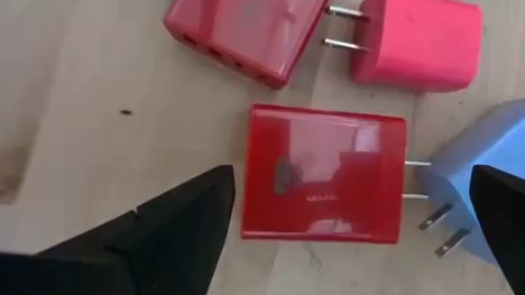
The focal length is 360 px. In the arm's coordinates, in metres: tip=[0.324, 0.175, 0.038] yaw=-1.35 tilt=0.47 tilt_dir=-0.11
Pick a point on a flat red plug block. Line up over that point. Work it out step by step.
Flat red plug block: at (321, 174)
Spot straight below the gripper: (344, 175)
Gap right in the image ≈ -0.007 m
Gap up in the image ≈ 0.001 m
Image right, in the arm's axes = (cos(yaw), sin(yaw)) = (cos(-1.35), sin(-1.35)) = (0.219, -0.976)
Image up, in the arm's axes = (-sin(yaw), cos(yaw)) = (0.976, 0.219)
Move = gap right × image right + gap up × image up = -0.007 × (0.219, -0.976) + 0.001 × (0.976, 0.219) = (-0.001, 0.007) m
New position = tip + move = (0.324, 0.175) + (-0.001, 0.007) = (0.323, 0.182) m
Length of the move = √((-0.001)² + 0.007²) = 0.007 m
Lined up already (within 0.02 m)? 0.007 < 0.02, so yes
